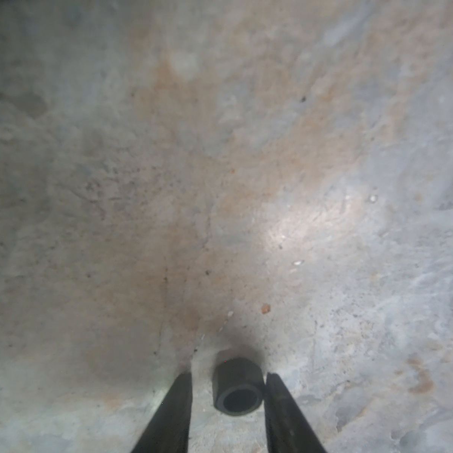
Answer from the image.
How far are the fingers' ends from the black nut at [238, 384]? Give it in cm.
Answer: Approximately 1.0 cm
